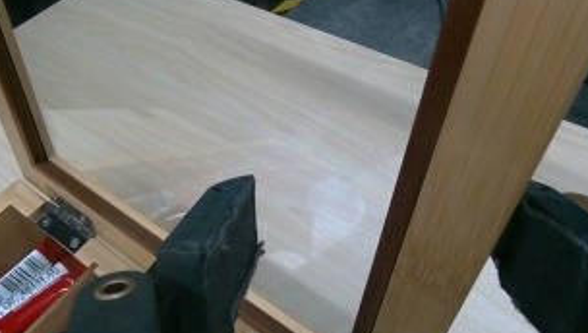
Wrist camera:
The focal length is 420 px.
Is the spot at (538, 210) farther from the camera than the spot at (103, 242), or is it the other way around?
spot at (103, 242)
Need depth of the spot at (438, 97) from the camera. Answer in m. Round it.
0.07
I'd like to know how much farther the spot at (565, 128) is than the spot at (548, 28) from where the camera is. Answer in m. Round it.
0.24
